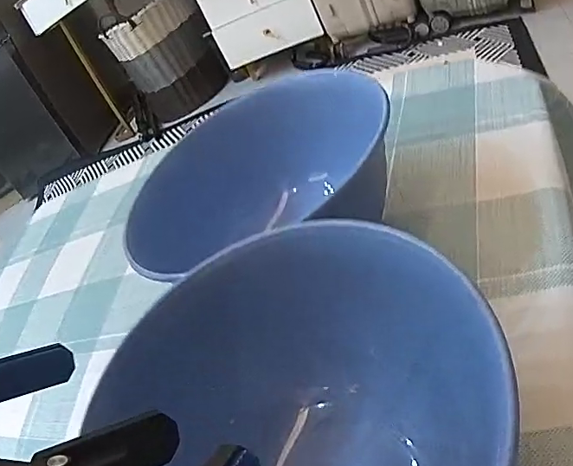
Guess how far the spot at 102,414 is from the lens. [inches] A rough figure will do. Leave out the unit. 8
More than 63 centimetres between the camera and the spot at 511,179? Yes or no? No
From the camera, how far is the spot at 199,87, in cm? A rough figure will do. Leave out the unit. 213
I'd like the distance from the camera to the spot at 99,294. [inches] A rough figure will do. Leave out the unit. 19
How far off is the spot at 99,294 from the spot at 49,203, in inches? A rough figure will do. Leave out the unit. 12
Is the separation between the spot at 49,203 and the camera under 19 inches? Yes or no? No
